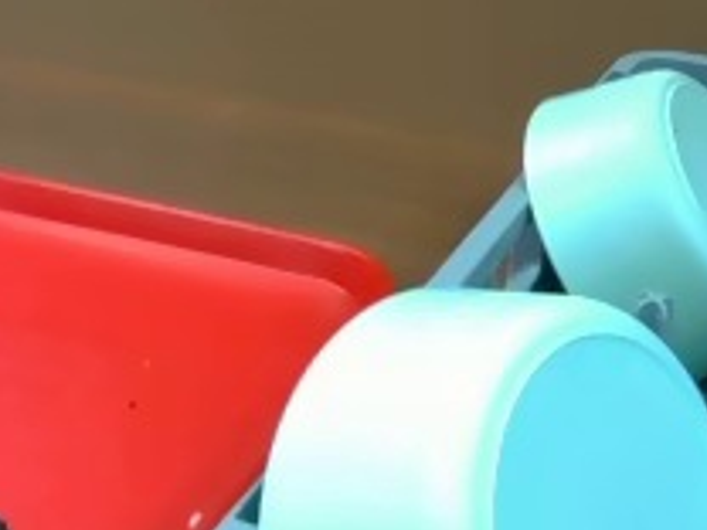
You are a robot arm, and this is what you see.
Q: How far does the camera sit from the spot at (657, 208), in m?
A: 0.344 meters
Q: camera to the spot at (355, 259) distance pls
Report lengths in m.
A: 0.507 meters
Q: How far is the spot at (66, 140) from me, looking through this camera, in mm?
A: 664 millimeters
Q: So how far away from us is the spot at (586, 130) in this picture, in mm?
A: 367 millimeters
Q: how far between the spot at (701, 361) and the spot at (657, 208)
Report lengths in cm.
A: 6.1 centimeters
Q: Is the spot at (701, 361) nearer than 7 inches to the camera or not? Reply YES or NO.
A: NO
